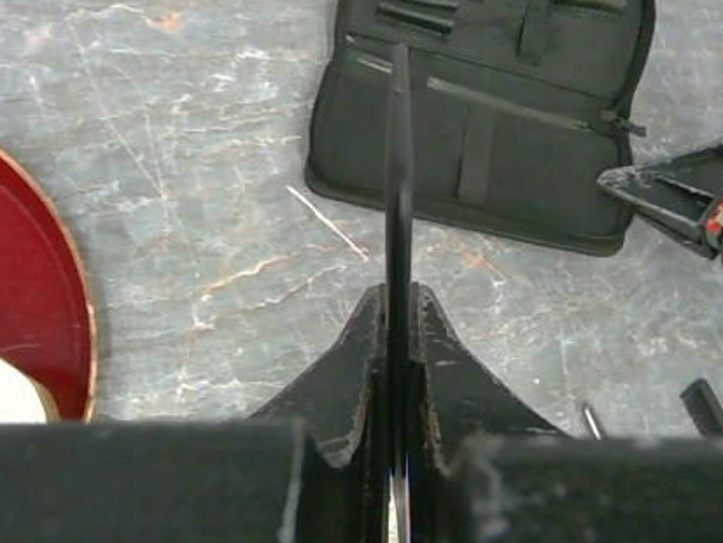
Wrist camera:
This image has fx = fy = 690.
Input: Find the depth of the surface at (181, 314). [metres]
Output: 0.406 metres
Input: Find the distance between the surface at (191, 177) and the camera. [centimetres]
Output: 42.6 centimetres
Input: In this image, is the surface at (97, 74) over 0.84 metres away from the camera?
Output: no
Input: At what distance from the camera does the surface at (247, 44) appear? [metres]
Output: 0.454 metres
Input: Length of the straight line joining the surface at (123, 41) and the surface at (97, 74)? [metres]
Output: 0.028 metres
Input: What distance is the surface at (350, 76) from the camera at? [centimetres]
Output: 46.0 centimetres
